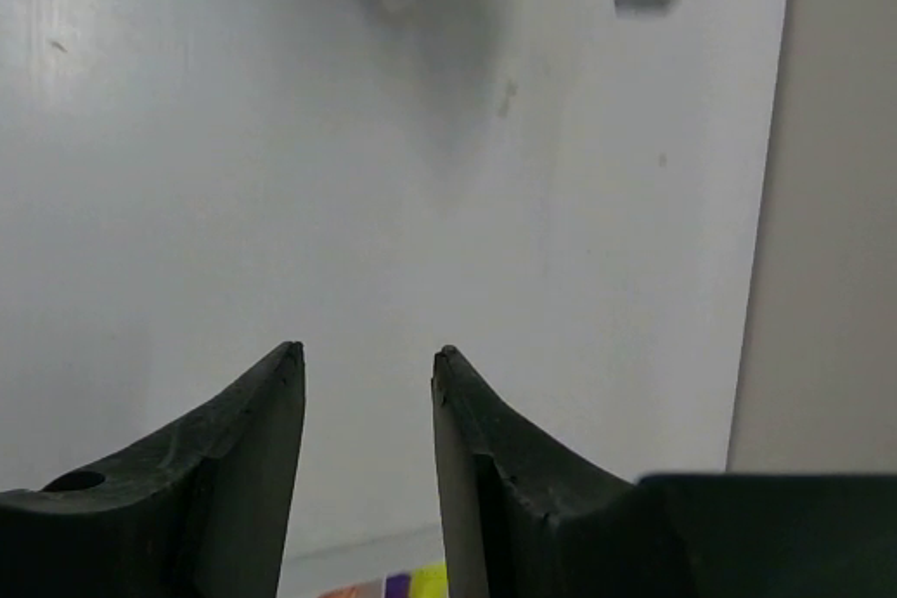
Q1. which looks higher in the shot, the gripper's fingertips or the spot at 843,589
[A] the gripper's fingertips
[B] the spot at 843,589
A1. A

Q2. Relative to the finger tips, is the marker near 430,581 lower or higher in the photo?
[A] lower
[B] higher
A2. A

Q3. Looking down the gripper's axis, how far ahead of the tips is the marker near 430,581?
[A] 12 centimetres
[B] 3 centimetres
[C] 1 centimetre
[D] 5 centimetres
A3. D

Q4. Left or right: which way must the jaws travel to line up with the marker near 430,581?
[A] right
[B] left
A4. A

